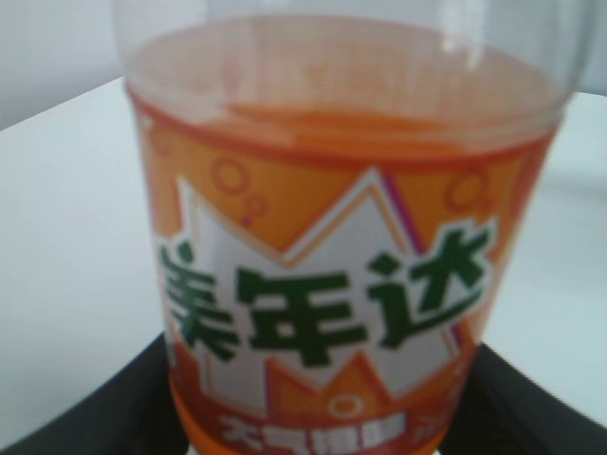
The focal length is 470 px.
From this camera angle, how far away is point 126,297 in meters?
0.228

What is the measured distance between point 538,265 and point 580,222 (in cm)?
5.8

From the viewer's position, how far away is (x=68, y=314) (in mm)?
219

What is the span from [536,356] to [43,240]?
0.841ft

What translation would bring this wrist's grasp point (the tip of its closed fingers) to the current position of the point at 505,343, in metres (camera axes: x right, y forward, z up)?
(0.088, 0.091, -0.024)

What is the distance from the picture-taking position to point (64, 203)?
29.0 centimetres

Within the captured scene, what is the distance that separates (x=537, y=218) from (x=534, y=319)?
0.292 ft

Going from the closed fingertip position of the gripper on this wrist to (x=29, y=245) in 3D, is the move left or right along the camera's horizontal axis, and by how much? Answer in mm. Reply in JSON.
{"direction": "left", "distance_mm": 152}

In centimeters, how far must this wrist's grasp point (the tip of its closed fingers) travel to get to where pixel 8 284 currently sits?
18.7

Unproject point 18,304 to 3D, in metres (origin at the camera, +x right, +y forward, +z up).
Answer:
(-0.135, 0.223, -0.044)

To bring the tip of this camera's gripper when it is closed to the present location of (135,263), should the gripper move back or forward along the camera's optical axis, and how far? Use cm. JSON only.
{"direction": "forward", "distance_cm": 12.8}

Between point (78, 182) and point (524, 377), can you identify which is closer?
point (524, 377)

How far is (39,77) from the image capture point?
0.444 metres

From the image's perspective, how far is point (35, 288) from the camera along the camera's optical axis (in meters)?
0.232

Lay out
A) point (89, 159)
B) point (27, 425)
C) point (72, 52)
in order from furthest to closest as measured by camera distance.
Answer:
point (72, 52), point (89, 159), point (27, 425)

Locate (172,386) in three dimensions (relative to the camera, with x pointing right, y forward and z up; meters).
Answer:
(-0.026, 0.092, -0.034)

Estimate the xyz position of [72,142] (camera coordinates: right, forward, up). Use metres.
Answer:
(-0.174, 0.354, 0.052)

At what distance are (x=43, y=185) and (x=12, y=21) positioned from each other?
8.04 inches

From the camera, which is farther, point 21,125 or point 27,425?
point 21,125

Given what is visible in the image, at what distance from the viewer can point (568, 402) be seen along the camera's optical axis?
187mm

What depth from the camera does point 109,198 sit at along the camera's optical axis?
0.968ft

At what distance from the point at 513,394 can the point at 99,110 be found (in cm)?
40.1

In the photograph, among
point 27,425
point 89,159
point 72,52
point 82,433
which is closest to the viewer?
point 82,433

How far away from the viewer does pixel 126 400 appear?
80 millimetres

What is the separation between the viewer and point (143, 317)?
0.715 feet

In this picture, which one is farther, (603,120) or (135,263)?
(603,120)
